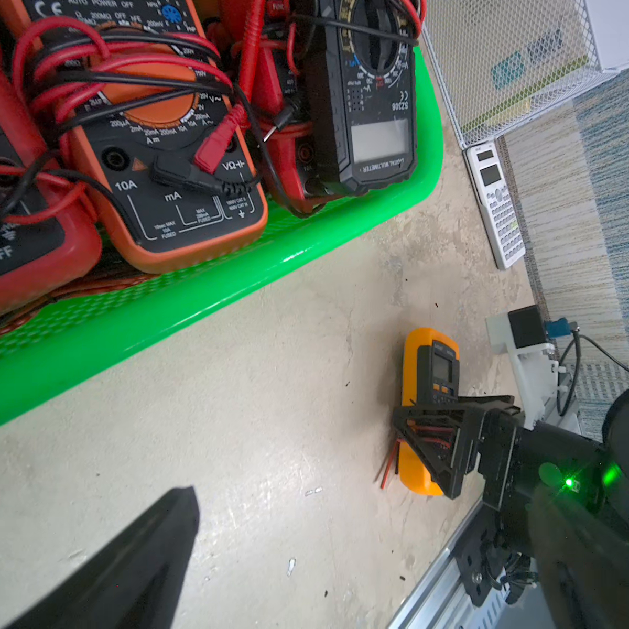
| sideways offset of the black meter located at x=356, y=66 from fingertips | 0.5 centimeters left. |
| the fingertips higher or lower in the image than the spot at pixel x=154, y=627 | Higher. |
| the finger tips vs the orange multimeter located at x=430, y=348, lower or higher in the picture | Lower. |
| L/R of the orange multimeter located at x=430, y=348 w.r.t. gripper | Right. |
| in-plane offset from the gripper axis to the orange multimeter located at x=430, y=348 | 6.0 centimeters right, 9.6 centimeters down. |
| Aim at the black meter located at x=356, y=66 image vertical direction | Up. |
